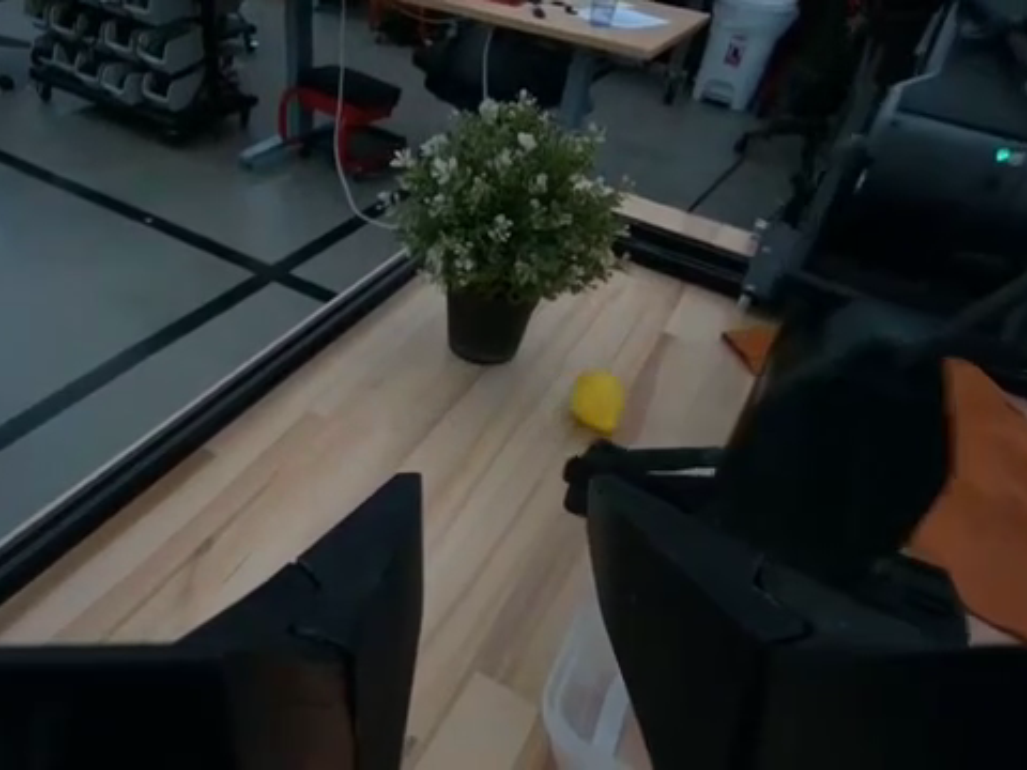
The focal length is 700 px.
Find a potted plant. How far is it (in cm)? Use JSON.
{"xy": [510, 223], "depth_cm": 48.9}
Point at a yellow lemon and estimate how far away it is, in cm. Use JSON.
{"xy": [600, 396], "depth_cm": 56.0}
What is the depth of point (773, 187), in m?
3.472
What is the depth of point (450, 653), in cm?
41.0
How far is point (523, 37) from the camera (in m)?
2.521
